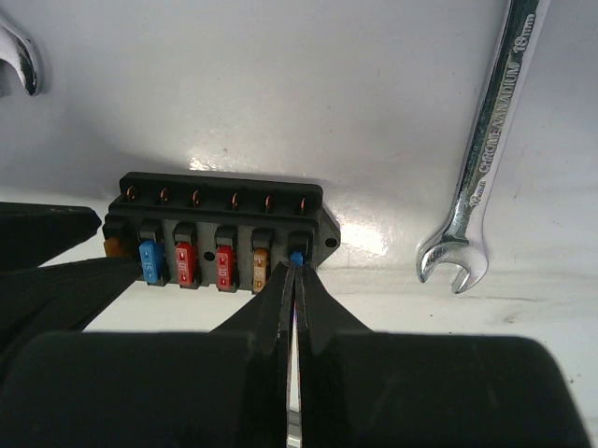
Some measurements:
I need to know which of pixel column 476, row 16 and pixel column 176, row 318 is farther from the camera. Pixel column 176, row 318
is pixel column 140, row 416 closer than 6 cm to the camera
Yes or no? Yes
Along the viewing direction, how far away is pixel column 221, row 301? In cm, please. Approximately 21.2 cm
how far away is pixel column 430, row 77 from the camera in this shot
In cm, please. Approximately 14.4 cm
